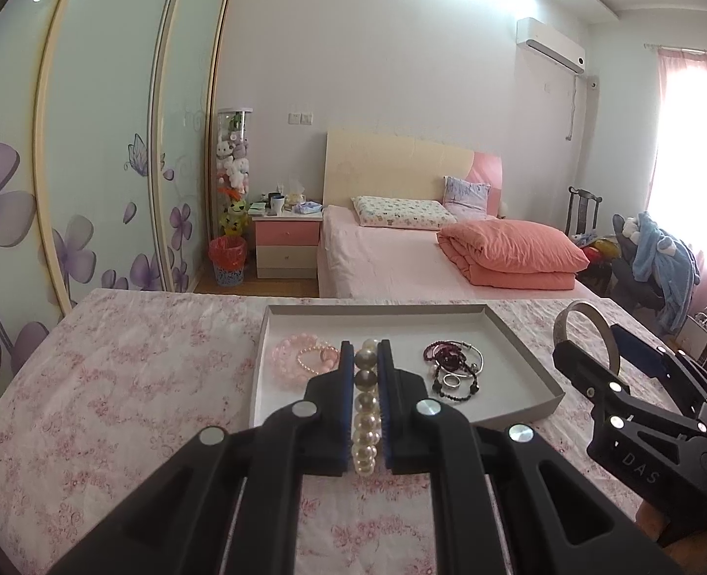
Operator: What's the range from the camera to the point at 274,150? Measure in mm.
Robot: about 2010 mm
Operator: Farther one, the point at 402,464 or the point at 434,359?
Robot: the point at 434,359
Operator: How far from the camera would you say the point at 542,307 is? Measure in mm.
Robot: about 517 mm
